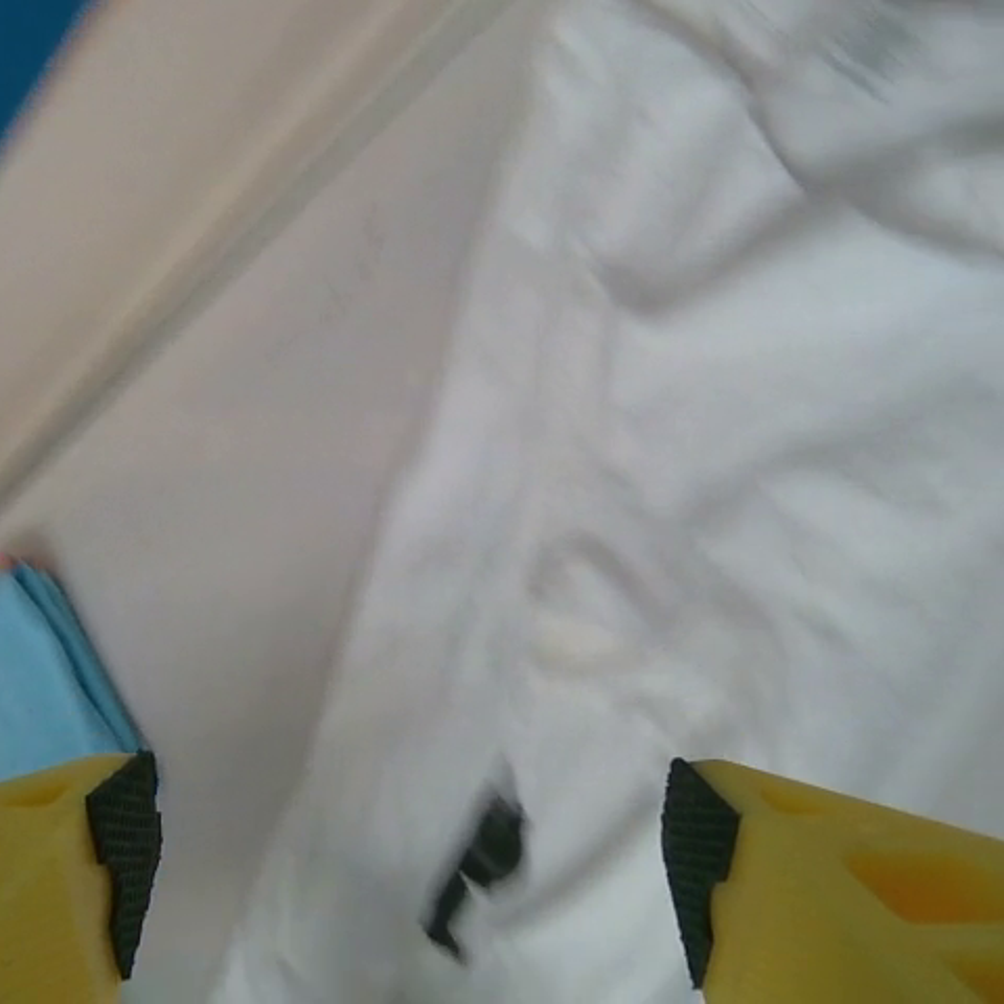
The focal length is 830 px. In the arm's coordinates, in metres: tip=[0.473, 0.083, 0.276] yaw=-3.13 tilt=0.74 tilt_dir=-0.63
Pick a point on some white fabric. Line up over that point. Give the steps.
White fabric: pixel (737, 496)
Spot straight below the gripper: (828, 567)
Error right in the image ≈ -0.034 m
Error up in the image ≈ 0.025 m
Image right, in the arm's axes = (cos(yaw), sin(yaw)) = (cos(-3.13), sin(-3.13)) = (-1.000, -0.012)
Image up, in the arm's axes = (-sin(yaw), cos(yaw)) = (0.012, -1.000)
Move = error right * image right + error up * image up = -0.034 * (-1.000, -0.012) + 0.025 * (0.012, -1.000) = (0.034, -0.025) m
Goal = tip + move = (0.473, 0.083) + (0.034, -0.025) = (0.507, 0.058) m
Length of the move = sqrt(0.034^2 + (-0.025)^2) = 0.042 m
Lined up before the move (within 0.02 m)? 0.042 >= 0.02, so no
